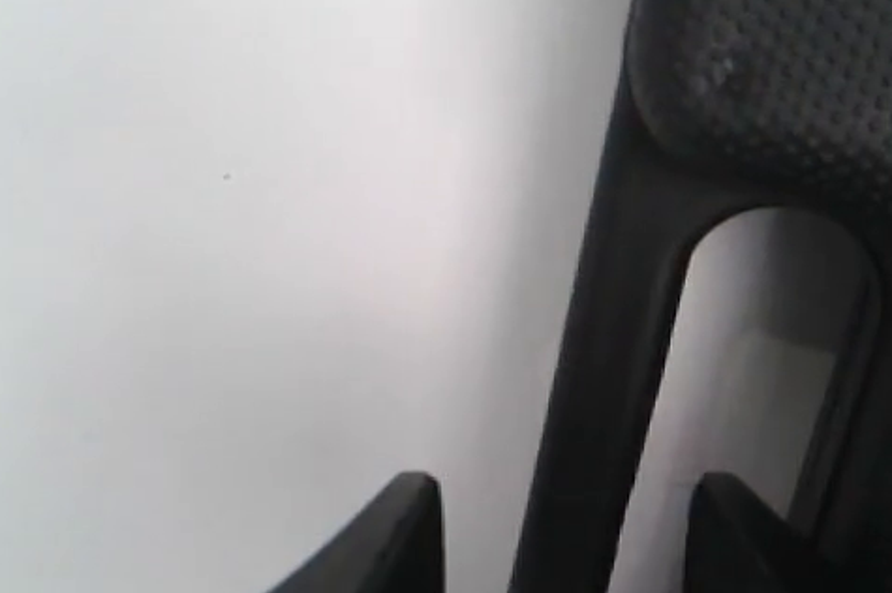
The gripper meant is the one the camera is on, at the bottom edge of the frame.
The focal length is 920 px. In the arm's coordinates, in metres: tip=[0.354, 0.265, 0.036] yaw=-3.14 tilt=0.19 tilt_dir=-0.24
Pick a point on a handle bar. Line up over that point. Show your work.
Handle bar: at (592, 389)
Spot straight below the gripper: (577, 541)
Error right in the image: about 0.001 m
Error up in the image: about 0.023 m
Image right, in the arm's axes = (cos(yaw), sin(yaw)) = (cos(-3.14), sin(-3.14)) = (-1.000, -0.002)
Image up, in the arm's axes = (-sin(yaw), cos(yaw)) = (0.002, -1.000)
Move = error right * image right + error up * image up = 0.001 * (-1.000, -0.002) + 0.023 * (0.002, -1.000) = (-0.001, -0.023) m
Goal = tip + move = (0.354, 0.265) + (-0.001, -0.023) = (0.353, 0.242) m
Length of the move = sqrt((-0.001)^2 + (-0.023)^2) = 0.023 m
Lined up to begin with (within 0.02 m)? 0.023 >= 0.02, so no
